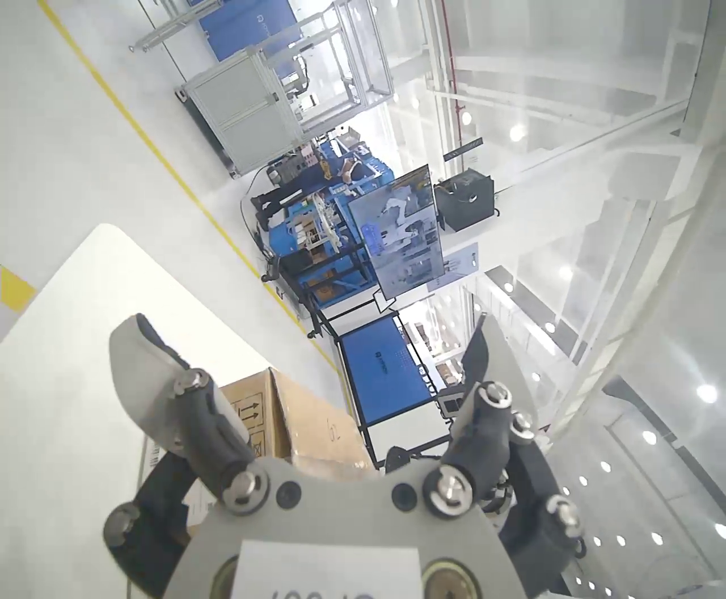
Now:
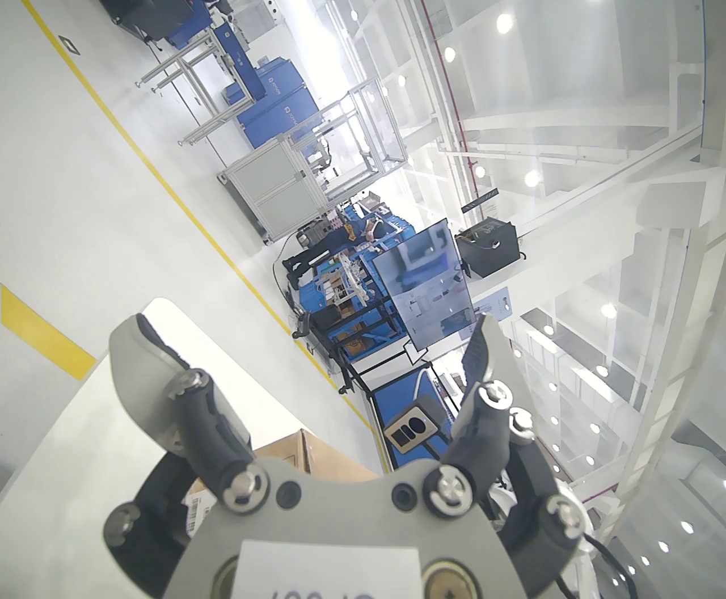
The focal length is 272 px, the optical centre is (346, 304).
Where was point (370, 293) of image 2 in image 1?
[343, 239]
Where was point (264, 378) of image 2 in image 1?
[232, 320]
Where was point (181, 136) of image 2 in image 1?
[132, 41]
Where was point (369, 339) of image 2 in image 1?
[340, 286]
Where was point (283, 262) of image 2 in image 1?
[252, 199]
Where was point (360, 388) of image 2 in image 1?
[328, 333]
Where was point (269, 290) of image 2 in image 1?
[236, 230]
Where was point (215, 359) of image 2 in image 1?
[176, 297]
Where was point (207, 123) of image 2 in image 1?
[164, 26]
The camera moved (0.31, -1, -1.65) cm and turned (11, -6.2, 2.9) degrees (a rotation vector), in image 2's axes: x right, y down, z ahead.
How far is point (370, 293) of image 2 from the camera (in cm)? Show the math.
In image 1: (343, 239)
Lens distortion: small
Without the rotation = (343, 239) rotated by (-11, 6.2, -2.9) degrees = (370, 292)
Shift in y = 292 - 293 = -1 px, too small to triangulate
Estimated depth: about 338.5 cm
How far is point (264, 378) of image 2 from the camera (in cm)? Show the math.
In image 1: (232, 320)
Lens distortion: small
Without the rotation = (232, 320) rotated by (-11, 6.2, -2.9) degrees = (265, 377)
Shift in x = 265 - 264 = 1 px, too small to triangulate
Estimated depth: about 180.1 cm
